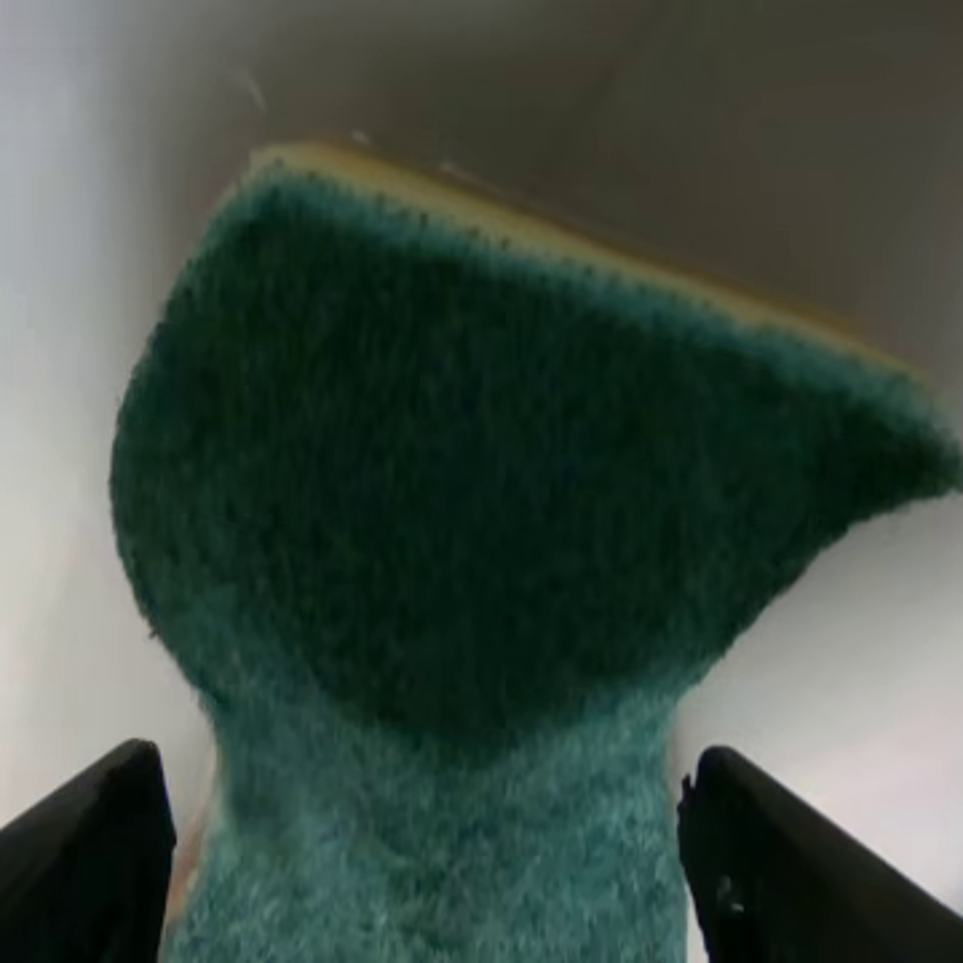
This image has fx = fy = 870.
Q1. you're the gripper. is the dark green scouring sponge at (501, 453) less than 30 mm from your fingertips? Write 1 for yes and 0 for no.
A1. 0

